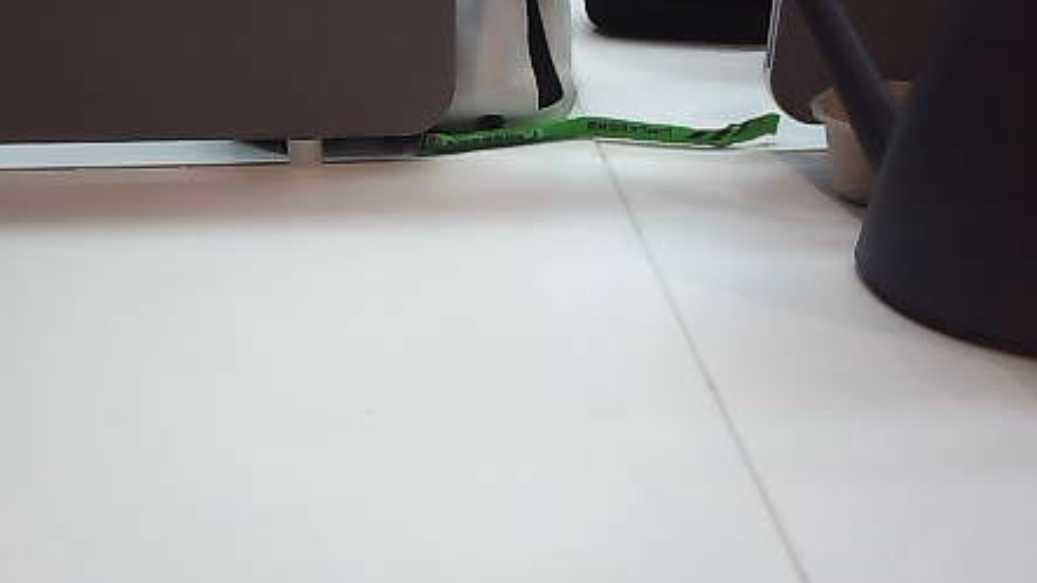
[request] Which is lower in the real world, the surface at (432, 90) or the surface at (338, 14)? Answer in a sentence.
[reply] It's the surface at (432, 90).
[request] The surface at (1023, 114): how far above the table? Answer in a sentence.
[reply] Its height is 10.0 centimetres.
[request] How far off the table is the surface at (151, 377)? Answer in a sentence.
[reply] Its height is 0.0 centimetres.
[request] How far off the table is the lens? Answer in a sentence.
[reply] The camera is at 23.7 centimetres.
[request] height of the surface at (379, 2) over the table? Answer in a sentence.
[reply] Its height is 10.8 centimetres.
